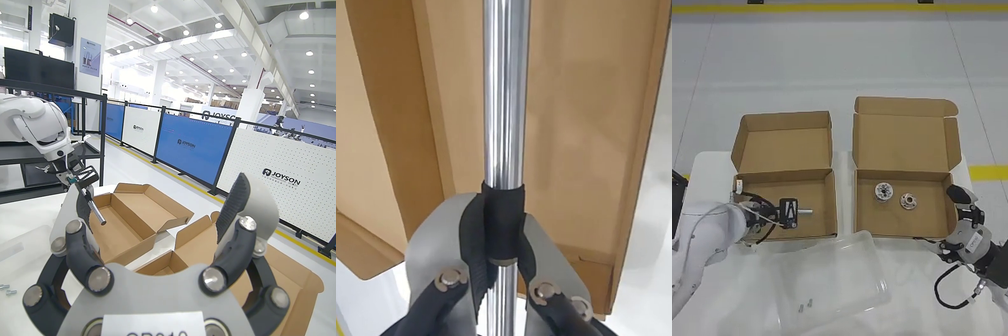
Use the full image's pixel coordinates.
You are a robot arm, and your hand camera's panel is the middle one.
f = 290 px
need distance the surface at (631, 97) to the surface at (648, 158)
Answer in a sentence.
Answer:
The surface at (631, 97) and the surface at (648, 158) sit about 5.0 centimeters from each other.
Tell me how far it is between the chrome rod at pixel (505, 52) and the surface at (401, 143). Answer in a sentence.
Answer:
The distance from the chrome rod at pixel (505, 52) to the surface at (401, 143) is 19.9 centimeters.
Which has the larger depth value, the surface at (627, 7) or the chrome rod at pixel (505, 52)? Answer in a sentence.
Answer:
Between the surface at (627, 7) and the chrome rod at pixel (505, 52), the greater distance from the camera belongs to the surface at (627, 7).
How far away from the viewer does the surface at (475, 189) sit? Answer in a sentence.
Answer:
The surface at (475, 189) has a depth from the camera of 31.6 centimeters.
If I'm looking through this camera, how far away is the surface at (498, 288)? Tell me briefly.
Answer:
The surface at (498, 288) sits 12.9 centimeters from the camera.
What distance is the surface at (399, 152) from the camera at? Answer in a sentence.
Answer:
The photo places the surface at (399, 152) at a depth of 27.7 centimeters.
